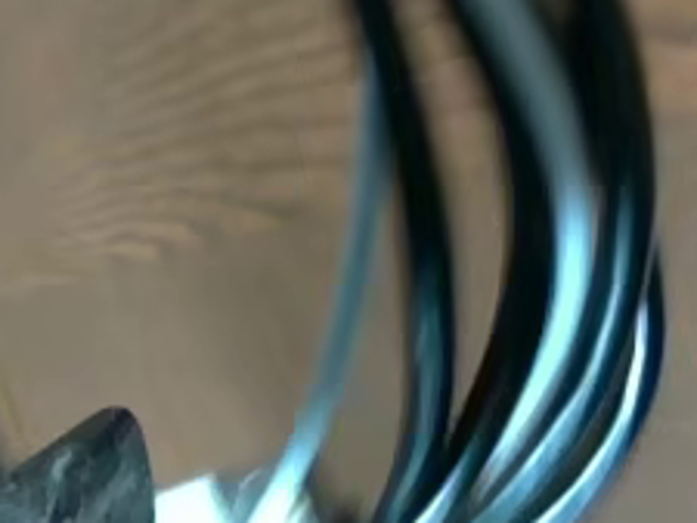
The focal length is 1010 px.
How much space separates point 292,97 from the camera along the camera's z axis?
362mm

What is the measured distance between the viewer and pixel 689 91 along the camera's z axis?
217mm

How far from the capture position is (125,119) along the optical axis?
50.1 centimetres

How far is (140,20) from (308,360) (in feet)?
0.55

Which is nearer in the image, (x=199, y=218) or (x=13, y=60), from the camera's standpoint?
(x=199, y=218)

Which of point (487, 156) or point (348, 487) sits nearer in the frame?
point (487, 156)

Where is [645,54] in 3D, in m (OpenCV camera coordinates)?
(0.069, -0.048, 0.223)

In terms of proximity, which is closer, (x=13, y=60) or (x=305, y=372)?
(x=305, y=372)

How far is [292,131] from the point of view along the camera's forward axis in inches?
14.55

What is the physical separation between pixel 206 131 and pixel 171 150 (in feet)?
0.13

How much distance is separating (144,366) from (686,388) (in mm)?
399

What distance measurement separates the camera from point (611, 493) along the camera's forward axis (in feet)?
0.95

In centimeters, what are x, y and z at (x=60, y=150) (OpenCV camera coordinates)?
(-16.2, -6.5, 59.5)

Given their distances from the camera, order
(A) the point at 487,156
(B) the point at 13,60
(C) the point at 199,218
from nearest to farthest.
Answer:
(A) the point at 487,156, (C) the point at 199,218, (B) the point at 13,60

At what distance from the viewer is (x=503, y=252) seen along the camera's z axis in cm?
29.0

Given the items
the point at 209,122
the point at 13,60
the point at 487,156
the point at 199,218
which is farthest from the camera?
the point at 13,60

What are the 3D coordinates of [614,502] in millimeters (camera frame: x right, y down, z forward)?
(76, 69, 289)

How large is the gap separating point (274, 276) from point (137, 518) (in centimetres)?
32.6

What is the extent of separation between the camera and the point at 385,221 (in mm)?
340

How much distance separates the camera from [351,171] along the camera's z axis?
34.6 cm

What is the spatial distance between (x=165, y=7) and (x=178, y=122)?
0.05 m

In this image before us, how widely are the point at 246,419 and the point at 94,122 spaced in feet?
0.57

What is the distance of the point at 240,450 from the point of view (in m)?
0.51
